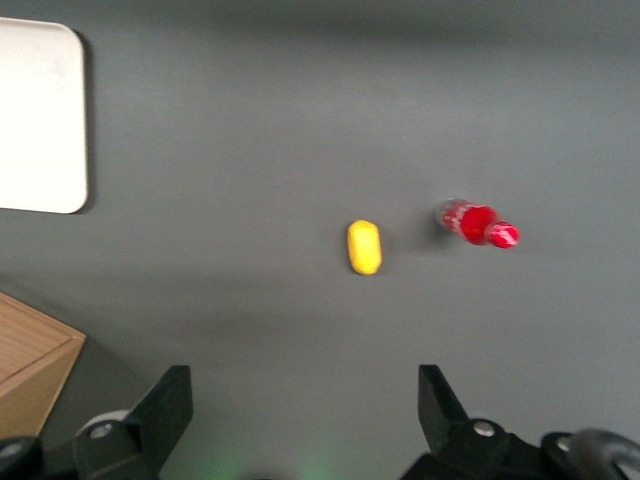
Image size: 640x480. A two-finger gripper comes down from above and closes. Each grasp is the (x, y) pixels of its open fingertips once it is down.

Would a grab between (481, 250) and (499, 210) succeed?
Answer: Yes

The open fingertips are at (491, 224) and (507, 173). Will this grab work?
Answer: No

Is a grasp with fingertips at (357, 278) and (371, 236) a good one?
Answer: No

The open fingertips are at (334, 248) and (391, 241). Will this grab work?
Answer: Yes

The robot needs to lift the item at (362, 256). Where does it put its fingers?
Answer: [[342, 248], [384, 243]]

